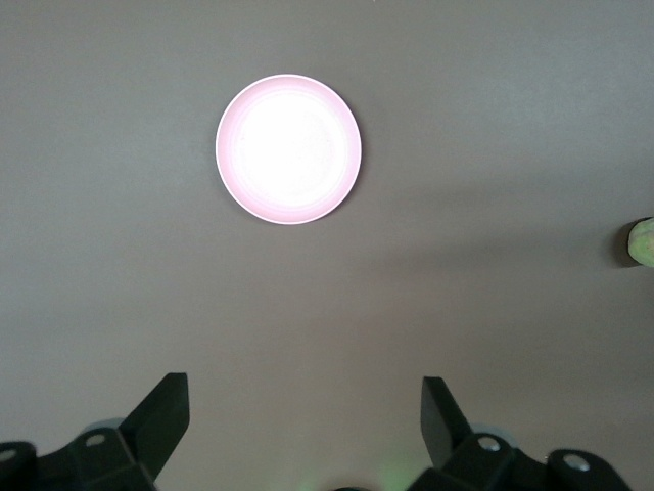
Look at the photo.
Q1. As viewed from the wrist camera, by how much is the pink plate at (287, 147) above or below the gripper's line?
A1. 6.7 in up relative to the gripper axis.

Q2. Depth reading at the pink plate at (287, 147)?
A2. 21.6 in, roughly.

Q3. Which way to the pink plate at (287, 147) from the tool tip, left or right?
A3. Looks like left.

